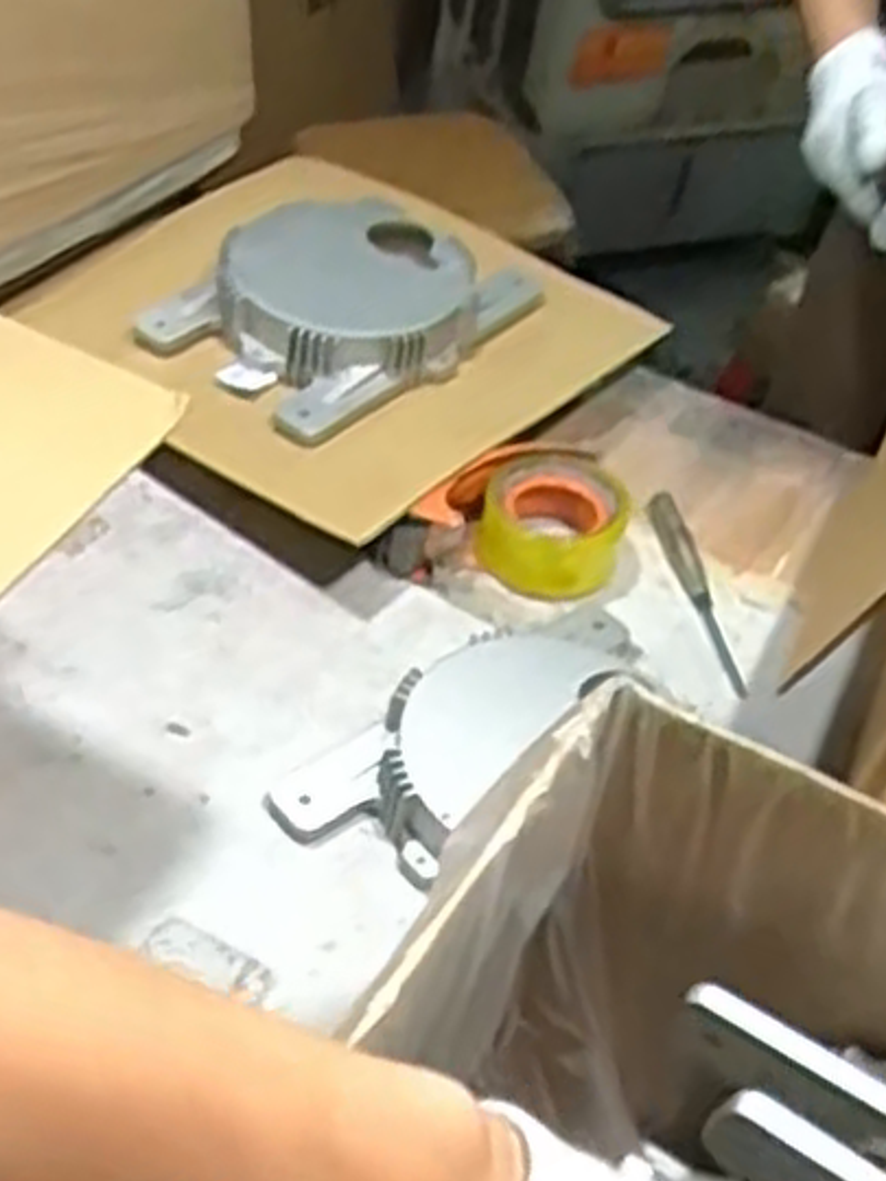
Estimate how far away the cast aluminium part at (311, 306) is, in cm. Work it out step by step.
Edge pixels: (133, 332), (539, 288)
Physical size across the line of sight ≈ 30.0 cm
Size in the image = sqrt((539 - 133)^2 + (332 - 288)^2) = 408 px
Focal length ≈ 1410 px
Depth = focal length * physical size / size in the image = 1410 * 30.0 / 408 = 103.7 cm
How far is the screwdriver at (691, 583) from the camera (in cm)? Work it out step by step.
Edge pixels: (651, 497), (748, 691)
Physical size across the line of sight ≈ 14.9 cm
Size in the image = sqrt((748 - 651)^2 + (691 - 497)^2) = 217 px
Depth = focal length * physical size / size in the image = 1410 * 14.9 / 217 = 96.8 cm
